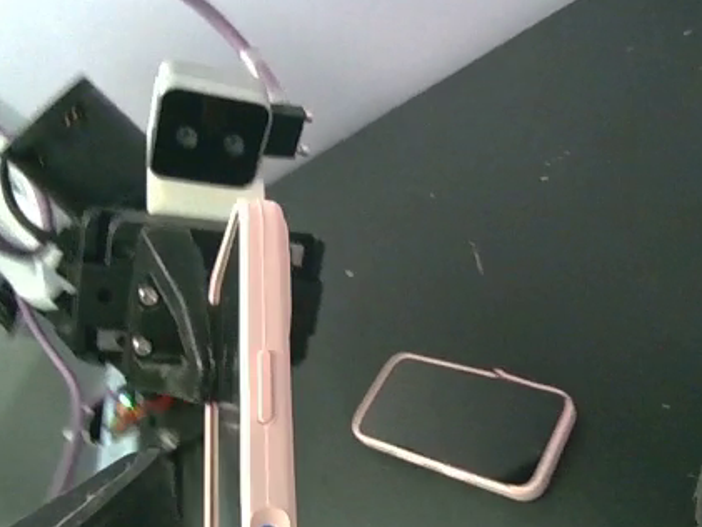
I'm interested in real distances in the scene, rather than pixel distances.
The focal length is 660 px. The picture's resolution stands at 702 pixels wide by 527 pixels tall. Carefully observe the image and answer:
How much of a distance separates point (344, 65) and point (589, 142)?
1.189 ft

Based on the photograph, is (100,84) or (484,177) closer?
(484,177)

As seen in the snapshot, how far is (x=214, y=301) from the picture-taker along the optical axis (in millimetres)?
233

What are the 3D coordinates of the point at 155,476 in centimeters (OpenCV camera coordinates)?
(-2.7, 2.9, 9.3)

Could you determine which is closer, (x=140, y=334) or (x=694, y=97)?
(x=140, y=334)

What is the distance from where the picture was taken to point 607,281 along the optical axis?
0.465 metres

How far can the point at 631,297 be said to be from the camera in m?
0.446

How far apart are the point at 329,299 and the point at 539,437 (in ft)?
0.875

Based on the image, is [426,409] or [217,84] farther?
[426,409]

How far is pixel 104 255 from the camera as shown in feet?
0.893

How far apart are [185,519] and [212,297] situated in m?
0.349

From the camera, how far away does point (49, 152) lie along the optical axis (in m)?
0.317

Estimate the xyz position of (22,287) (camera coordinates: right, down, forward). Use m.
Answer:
(-0.247, 0.018, 0.517)

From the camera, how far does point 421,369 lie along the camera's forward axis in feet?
1.597

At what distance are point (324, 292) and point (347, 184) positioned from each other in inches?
6.48

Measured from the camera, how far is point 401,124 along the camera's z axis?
772 mm

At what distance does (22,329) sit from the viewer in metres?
0.886

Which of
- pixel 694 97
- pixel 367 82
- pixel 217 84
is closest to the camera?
pixel 217 84

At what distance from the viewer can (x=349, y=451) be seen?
1.583ft

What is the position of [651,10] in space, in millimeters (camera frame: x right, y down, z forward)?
(326, -276, 677)

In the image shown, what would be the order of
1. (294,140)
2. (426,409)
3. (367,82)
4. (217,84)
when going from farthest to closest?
(367,82) → (426,409) → (294,140) → (217,84)

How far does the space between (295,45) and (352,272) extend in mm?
333
